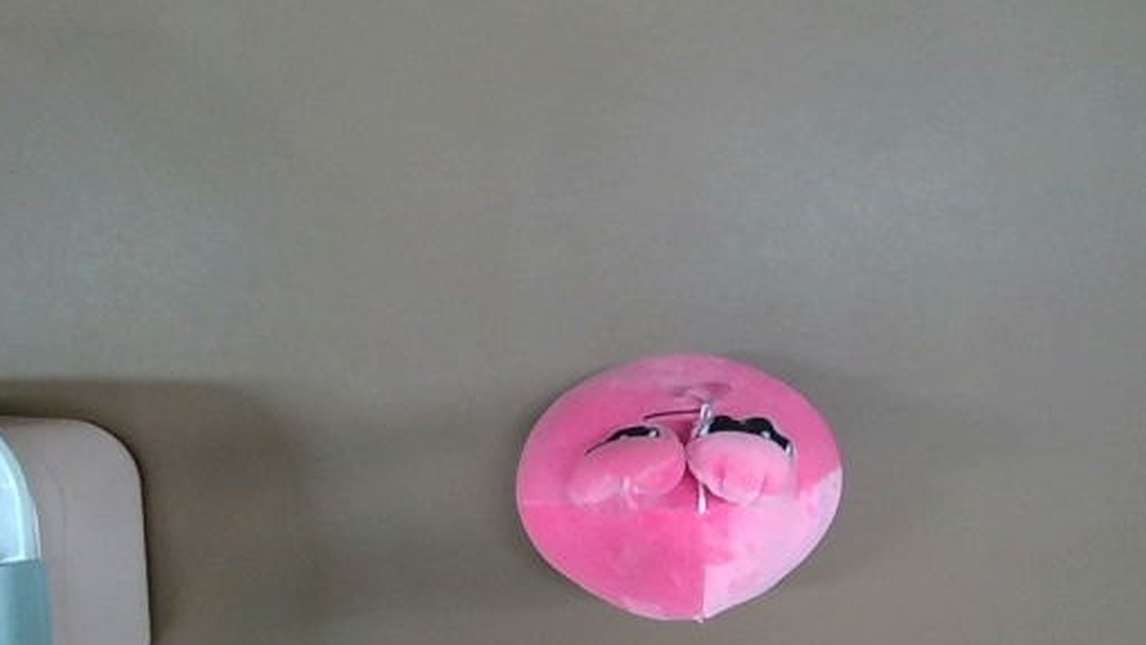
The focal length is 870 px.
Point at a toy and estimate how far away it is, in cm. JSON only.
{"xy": [679, 479], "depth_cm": 42.5}
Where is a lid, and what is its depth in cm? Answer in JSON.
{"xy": [10, 585], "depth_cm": 44.4}
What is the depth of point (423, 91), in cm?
55.6
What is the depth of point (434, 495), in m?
0.592
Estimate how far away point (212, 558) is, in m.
0.600
